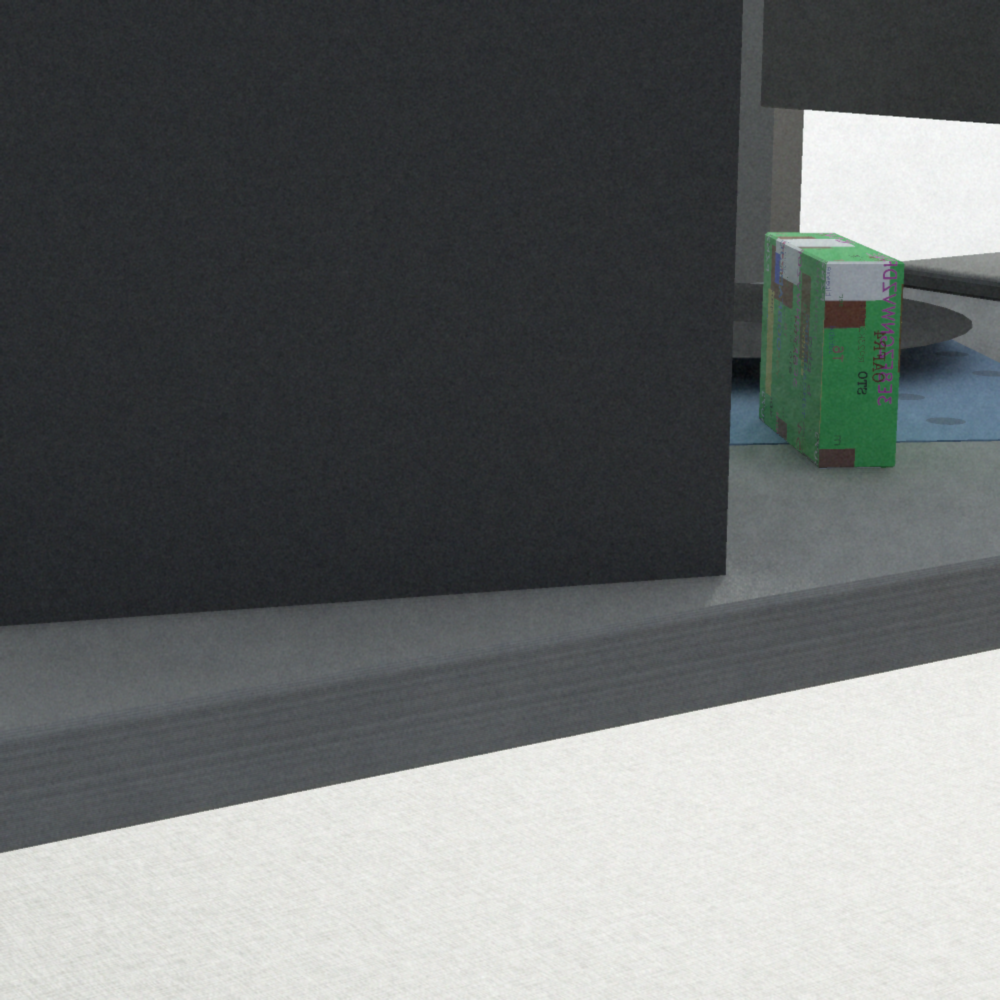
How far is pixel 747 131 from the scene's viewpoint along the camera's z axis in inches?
122.16

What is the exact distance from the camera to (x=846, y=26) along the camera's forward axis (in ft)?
4.671

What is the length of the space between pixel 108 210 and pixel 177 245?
0.78 inches

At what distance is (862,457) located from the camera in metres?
0.826

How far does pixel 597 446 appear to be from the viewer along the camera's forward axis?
0.660 metres

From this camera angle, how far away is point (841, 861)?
93.12 inches

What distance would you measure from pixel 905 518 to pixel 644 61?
0.191 meters

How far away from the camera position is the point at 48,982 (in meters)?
2.068

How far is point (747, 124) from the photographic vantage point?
3.101m

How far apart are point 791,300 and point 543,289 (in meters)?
0.233

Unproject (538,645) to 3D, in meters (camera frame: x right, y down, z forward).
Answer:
(0.010, 0.038, 0.617)

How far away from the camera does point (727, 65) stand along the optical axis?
64.7 cm

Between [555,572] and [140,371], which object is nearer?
[140,371]

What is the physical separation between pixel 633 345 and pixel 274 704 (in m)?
0.153

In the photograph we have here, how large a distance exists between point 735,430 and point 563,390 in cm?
25.0

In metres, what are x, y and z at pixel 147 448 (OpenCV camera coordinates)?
(-0.092, -0.013, 0.622)

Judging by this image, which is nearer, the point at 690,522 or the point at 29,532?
the point at 29,532

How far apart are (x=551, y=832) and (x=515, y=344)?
183.2 centimetres

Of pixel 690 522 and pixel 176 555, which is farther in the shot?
pixel 690 522

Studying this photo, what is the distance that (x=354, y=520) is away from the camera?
64.3cm

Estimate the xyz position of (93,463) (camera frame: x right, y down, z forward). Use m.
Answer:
(-0.106, -0.009, 0.619)
